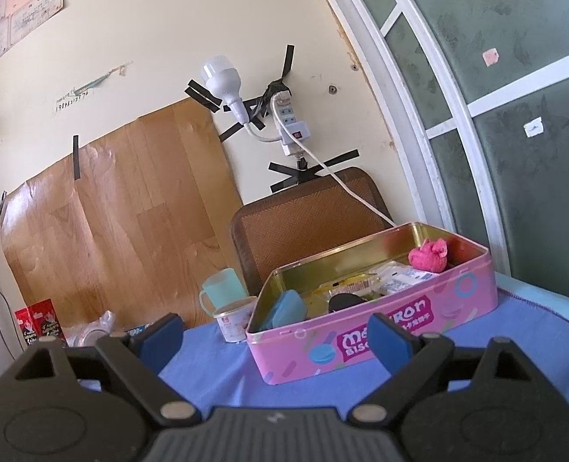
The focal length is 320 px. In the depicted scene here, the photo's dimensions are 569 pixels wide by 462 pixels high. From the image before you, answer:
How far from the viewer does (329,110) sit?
0.793 metres

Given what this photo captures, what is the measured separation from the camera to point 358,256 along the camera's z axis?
64.7 centimetres

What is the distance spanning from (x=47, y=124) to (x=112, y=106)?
0.803ft

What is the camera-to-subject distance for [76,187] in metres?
0.765

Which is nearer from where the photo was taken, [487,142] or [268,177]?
[487,142]

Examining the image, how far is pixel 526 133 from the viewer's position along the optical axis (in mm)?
353

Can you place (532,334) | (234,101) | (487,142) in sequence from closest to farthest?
(532,334)
(487,142)
(234,101)

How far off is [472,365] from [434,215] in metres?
0.781

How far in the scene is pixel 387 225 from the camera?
0.777 metres

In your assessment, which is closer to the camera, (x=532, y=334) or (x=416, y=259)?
(x=532, y=334)

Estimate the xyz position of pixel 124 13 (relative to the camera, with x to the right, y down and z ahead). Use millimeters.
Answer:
(-483, -678, 743)

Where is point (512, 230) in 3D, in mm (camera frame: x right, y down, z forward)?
(399, -4, 463)

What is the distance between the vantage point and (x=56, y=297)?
0.781 meters

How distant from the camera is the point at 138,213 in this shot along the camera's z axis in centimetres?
77.8

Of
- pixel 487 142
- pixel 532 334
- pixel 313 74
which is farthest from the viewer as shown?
pixel 313 74

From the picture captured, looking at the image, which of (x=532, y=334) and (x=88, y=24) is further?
(x=88, y=24)

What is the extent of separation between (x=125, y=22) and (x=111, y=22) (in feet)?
0.179

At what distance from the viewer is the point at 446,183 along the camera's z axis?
714 mm

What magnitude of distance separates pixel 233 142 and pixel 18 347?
983mm

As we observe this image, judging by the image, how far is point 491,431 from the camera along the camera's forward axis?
0.043 meters

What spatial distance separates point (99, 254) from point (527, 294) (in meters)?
0.932

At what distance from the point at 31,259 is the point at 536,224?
4.009 feet

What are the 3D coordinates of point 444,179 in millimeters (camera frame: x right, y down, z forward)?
(392, -127, 720)
